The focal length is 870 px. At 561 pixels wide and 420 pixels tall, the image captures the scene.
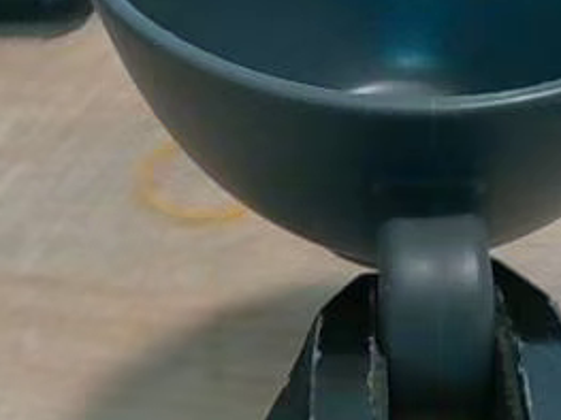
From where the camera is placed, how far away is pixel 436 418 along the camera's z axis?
0.292ft

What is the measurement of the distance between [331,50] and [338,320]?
8.7cm

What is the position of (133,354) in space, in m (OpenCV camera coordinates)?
(-0.035, 0.035, 0.214)

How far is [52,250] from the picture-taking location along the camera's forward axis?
0.821ft

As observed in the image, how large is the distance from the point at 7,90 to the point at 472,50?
0.685 ft

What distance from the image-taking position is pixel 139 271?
235 mm

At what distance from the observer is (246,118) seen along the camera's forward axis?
0.09 metres

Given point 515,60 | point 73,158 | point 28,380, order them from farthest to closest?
point 73,158
point 28,380
point 515,60

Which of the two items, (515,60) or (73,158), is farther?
(73,158)

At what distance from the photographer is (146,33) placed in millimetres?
94

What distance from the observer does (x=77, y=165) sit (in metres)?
0.28

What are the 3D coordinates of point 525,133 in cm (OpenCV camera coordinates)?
(2.4, -0.8, 8.5)

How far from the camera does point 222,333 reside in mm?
212

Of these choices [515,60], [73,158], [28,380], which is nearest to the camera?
[515,60]

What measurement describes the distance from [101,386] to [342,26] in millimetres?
102

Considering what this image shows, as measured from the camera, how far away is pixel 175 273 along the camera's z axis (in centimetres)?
23.1

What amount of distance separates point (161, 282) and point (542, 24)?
0.12 meters

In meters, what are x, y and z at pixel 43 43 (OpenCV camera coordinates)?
(-0.091, -0.065, 0.346)

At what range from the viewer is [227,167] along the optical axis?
11.2 cm

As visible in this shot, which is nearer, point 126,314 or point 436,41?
point 436,41

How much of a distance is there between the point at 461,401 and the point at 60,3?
0.30 m

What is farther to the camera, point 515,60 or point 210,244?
point 210,244
